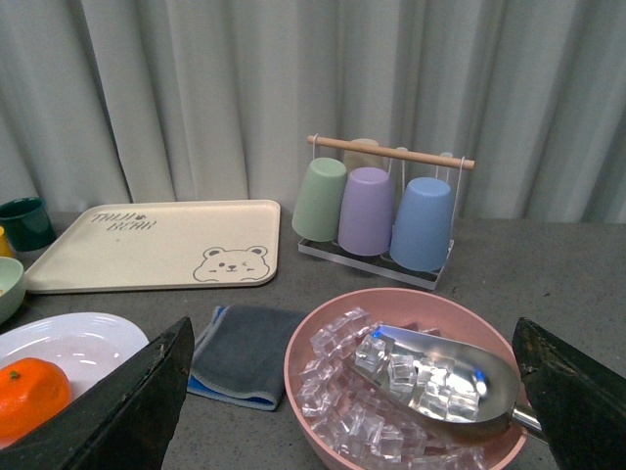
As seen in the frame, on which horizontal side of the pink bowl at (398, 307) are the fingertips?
left

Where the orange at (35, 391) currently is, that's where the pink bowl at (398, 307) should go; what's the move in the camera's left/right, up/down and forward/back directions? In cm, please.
left by 34.6 centimeters, then down by 6.8 centimeters, then back by 5.5 centimeters

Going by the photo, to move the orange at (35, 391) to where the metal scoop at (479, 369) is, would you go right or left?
right

